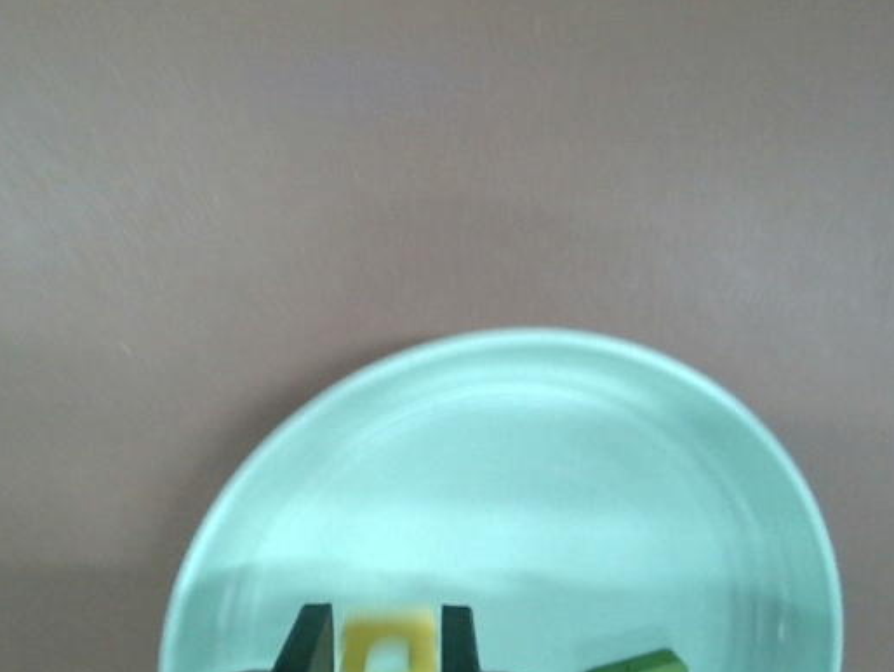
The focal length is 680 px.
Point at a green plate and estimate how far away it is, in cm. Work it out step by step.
Location: (562, 483)
Opposite edges: (218, 499), (838, 595)
Apparent size = sqrt((838 - 218)^2 + (595 - 499)^2) = 627 px
True size: about 18.1 cm
Distance from the camera = focal length * true size / apparent size = 680 * 18.1 / 627 = 19.6 cm
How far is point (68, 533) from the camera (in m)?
0.194
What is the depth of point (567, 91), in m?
0.198
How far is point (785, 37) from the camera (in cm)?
20.5
